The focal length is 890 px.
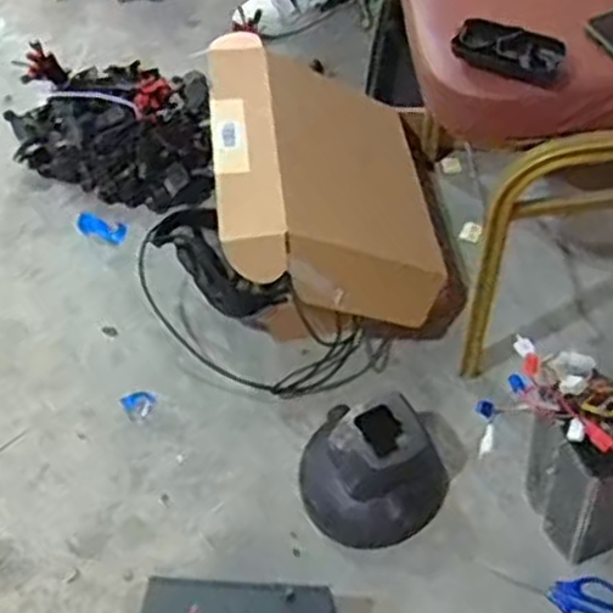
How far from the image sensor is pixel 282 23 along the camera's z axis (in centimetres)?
170.5

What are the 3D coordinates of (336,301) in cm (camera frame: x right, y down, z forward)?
(3.8, -0.7, 111.1)

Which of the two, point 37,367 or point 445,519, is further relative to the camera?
point 37,367

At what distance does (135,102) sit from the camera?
139.0 centimetres

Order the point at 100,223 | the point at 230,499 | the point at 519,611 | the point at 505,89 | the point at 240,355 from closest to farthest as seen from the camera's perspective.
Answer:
the point at 505,89
the point at 519,611
the point at 230,499
the point at 240,355
the point at 100,223

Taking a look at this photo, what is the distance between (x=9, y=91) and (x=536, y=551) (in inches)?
49.72

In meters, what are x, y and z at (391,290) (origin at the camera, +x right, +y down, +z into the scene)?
(0.114, -0.022, 1.179)

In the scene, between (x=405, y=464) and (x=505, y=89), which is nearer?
(x=505, y=89)

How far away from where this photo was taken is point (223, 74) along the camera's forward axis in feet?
4.135

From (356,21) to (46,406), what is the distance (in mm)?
998

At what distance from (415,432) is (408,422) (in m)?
0.018

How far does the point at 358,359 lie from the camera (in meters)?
1.247

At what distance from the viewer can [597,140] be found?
904 millimetres

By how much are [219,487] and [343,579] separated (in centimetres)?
19.7

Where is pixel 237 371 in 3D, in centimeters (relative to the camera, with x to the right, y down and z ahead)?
(-9.7, 9.2, 128.5)

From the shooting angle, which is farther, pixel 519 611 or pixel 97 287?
pixel 97 287

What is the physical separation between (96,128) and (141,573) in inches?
29.30

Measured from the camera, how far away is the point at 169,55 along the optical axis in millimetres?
1765

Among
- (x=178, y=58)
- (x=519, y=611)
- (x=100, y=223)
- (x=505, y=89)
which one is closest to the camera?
(x=505, y=89)

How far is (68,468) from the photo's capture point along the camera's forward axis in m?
1.199

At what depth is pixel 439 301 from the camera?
1225 mm

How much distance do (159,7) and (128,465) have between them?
108.3cm

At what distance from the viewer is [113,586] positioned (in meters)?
1.101
